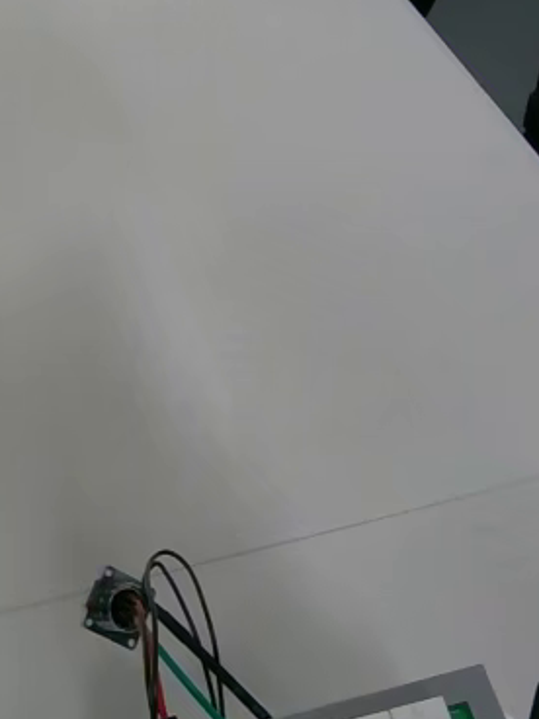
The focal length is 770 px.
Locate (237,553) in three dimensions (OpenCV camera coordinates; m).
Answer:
(-0.020, 0.116, 0.465)

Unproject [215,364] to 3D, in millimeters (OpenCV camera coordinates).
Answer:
(-39, 3, 552)

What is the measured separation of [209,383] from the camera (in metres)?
0.542

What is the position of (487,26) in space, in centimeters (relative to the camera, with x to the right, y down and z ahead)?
(61.1, -94.0, 218.6)

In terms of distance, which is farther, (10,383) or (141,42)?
(141,42)

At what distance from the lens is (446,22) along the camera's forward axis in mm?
2220

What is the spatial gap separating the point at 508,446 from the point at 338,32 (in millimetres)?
518

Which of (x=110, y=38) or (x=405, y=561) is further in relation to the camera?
(x=110, y=38)

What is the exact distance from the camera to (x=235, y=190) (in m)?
0.667

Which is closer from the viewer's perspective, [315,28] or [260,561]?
[260,561]

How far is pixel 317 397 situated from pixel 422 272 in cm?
14.1

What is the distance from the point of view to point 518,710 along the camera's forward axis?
16.05 inches

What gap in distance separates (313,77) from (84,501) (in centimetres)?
49.3

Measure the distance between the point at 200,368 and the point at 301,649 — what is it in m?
0.207

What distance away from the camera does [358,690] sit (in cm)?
41.5

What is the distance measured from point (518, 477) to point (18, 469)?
0.321 m

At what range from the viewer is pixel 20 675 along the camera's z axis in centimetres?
42.5

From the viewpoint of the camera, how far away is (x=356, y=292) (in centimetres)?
58.8

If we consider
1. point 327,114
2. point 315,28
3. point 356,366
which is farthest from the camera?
point 315,28

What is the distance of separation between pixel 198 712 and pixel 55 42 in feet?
2.410

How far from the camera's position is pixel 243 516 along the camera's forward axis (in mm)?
479

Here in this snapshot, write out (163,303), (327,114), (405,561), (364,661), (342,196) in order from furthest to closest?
1. (327,114)
2. (342,196)
3. (163,303)
4. (405,561)
5. (364,661)

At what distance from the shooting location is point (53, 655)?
431 millimetres
